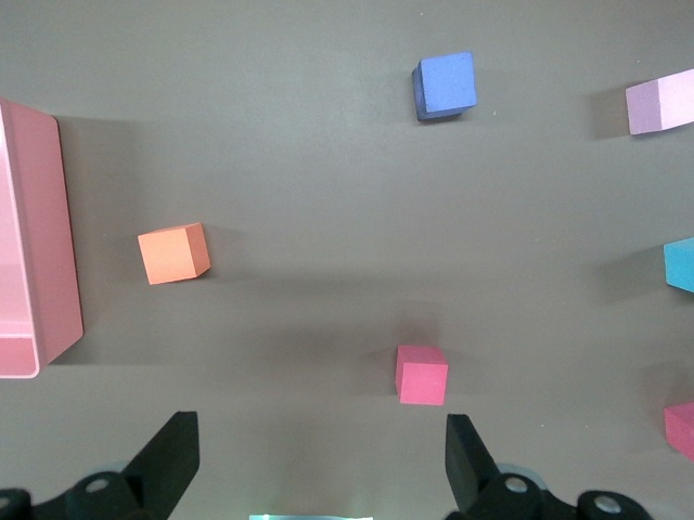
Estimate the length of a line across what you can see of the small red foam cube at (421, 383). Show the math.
Actual size: about 8.2 cm
Endpoints: (420, 405), (423, 345)
Size in the image = sqrt((423 - 420)^2 + (405 - 345)^2) = 60 px
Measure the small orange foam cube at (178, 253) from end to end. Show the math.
Actual size: about 7.9 cm
Endpoints: (143, 260), (207, 248)
Size in the image = sqrt((207 - 143)^2 + (260 - 248)^2) = 65 px
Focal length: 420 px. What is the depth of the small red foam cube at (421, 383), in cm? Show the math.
Distance from the camera = focal length * actual size / size in the image = 420 * 8.2 / 60 = 57.4 cm
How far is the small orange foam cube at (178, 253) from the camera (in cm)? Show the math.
Distance from the camera = focal length * actual size / size in the image = 420 * 7.9 / 65 = 51.0 cm
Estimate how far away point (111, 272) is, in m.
0.57
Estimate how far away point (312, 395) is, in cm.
61.4
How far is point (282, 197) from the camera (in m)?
0.56
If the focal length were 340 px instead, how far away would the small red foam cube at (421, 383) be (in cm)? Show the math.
Distance from the camera = focal length * actual size / size in the image = 340 * 8.2 / 60 = 46.5 cm
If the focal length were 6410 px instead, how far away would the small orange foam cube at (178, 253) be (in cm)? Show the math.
Distance from the camera = focal length * actual size / size in the image = 6410 * 7.9 / 65 = 779.1 cm
